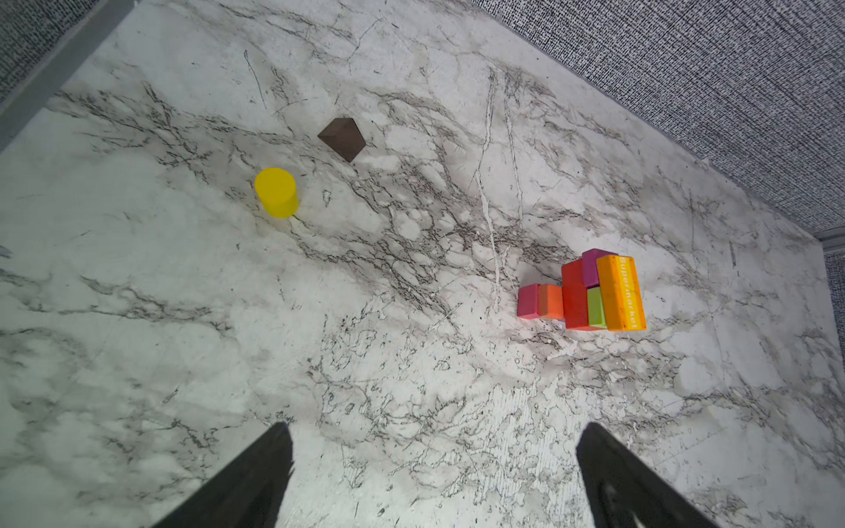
Assess: does a 6.1 inches forward motion of the gripper take the fingertips past the brown block at column 343, row 139? True or false?

False

which way from the jaws is the yellow cylinder in the image, right or left?

Left

Gripper fixed: must the brown block at column 343, row 139 move left to align with it? True or false?

False

